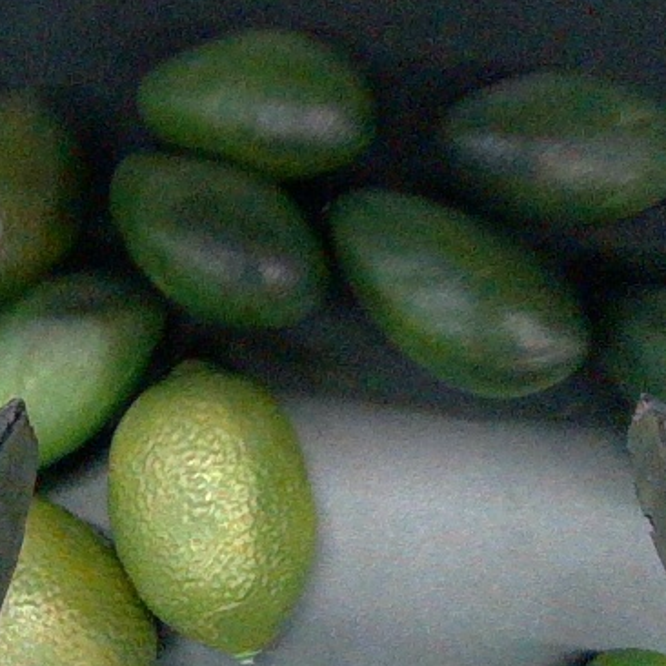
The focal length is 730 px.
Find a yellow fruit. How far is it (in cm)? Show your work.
Location: (213, 521)
Endpoints: (211, 368), (211, 646)
Apparent size = 646 - 368 = 278 px
Physical size ≈ 8.0 cm
Distance from the camera = focal length * physical size / apparent size = 730 * 8.0 / 278 = 21.0 cm
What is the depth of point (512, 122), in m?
0.251
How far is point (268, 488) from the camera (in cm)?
20.9
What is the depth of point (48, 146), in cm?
27.0
